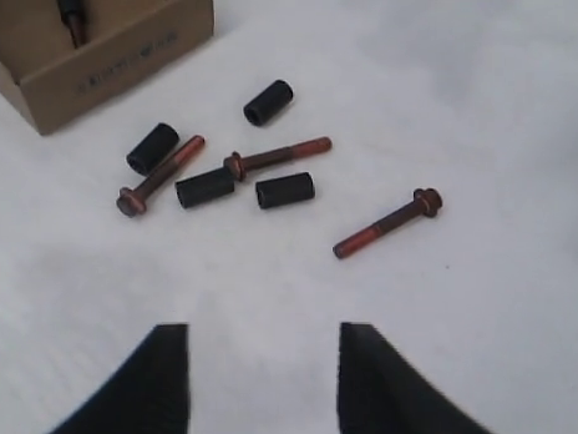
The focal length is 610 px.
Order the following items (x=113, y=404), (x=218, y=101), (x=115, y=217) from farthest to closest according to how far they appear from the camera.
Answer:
(x=218, y=101) → (x=115, y=217) → (x=113, y=404)

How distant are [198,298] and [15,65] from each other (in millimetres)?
227

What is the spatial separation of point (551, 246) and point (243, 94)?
0.221 metres

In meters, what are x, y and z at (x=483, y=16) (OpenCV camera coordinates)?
(0.149, -0.154, 0.482)

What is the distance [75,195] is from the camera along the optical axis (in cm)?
37.9

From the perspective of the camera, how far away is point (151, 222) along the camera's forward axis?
1.221 feet

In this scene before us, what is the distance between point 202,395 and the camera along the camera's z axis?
320 mm

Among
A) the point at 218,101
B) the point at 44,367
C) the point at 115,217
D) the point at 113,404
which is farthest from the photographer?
the point at 218,101

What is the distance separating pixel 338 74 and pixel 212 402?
24.6 cm

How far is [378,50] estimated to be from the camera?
18.06 inches

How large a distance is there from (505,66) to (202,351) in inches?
11.73

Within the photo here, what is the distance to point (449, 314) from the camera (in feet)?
1.151

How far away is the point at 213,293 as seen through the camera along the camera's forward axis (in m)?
0.350

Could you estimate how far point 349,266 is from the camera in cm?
36.4

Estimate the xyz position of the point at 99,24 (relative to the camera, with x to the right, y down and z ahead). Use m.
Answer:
(-0.143, -0.145, 0.457)

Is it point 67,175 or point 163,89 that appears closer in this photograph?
point 67,175

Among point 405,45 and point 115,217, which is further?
point 405,45

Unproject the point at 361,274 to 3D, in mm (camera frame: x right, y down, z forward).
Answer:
(42, 34, 361)

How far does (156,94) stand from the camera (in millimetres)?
426

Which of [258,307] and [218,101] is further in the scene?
[218,101]

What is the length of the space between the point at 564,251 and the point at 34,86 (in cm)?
33.1

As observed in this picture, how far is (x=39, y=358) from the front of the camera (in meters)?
0.324

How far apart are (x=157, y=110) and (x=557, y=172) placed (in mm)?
266
